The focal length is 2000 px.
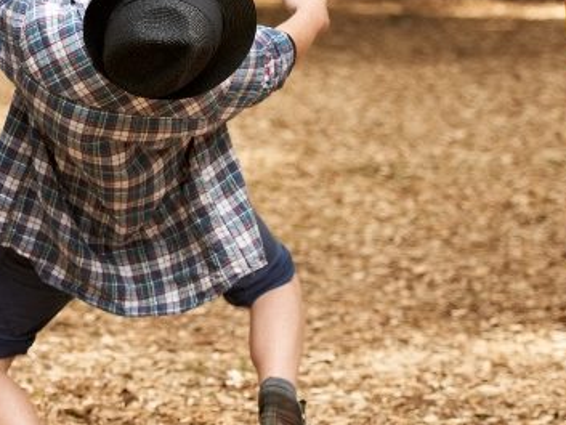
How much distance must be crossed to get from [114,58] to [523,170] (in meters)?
4.83

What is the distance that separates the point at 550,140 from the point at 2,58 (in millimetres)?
5396

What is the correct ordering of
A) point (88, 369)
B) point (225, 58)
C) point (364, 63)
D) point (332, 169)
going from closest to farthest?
point (225, 58), point (88, 369), point (332, 169), point (364, 63)

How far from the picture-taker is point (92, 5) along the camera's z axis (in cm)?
336

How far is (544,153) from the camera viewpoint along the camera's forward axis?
8.35m

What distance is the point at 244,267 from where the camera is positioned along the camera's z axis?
3756mm

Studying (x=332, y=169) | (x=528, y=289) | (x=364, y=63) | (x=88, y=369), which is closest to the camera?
(x=88, y=369)

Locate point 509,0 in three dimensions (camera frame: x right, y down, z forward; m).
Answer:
(1.63, -1.53, 14.50)

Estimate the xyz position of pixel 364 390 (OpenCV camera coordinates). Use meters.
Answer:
(0.20, 0.44, 4.97)

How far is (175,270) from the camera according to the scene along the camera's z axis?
374cm

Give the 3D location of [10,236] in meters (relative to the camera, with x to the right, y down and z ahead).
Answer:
(-0.50, 0.05, 3.67)

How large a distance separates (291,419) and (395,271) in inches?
107

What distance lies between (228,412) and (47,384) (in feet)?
1.62

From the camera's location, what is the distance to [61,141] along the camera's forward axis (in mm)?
3557

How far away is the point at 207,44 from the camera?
3335mm

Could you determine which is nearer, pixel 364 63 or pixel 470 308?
pixel 470 308

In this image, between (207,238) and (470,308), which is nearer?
(207,238)

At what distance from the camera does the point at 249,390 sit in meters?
4.95

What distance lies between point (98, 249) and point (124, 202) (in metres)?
0.13

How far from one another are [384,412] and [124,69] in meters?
1.69

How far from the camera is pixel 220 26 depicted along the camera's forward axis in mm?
3390

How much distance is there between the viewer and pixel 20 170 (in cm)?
366

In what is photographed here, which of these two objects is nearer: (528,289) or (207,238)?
(207,238)
